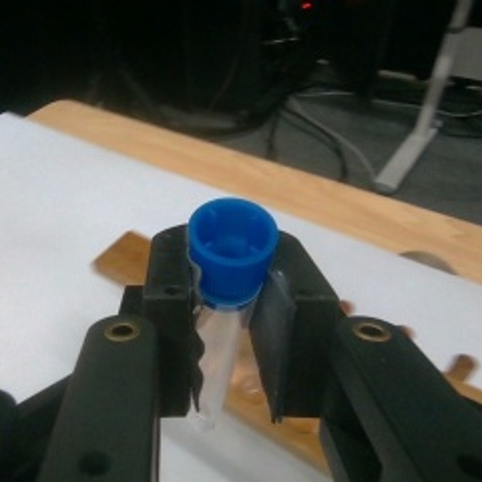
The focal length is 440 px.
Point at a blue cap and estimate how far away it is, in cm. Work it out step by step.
Location: (233, 231)
Edges: (233, 199), (233, 306)
Size in the image = 306 - 199 = 107 px
True size ≈ 1.9 cm
Depth = focal length × true size / size in the image = 440 × 1.9 / 107 = 7.8 cm
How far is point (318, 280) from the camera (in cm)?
7.0
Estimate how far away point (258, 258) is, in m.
0.071
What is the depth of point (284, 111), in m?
1.846
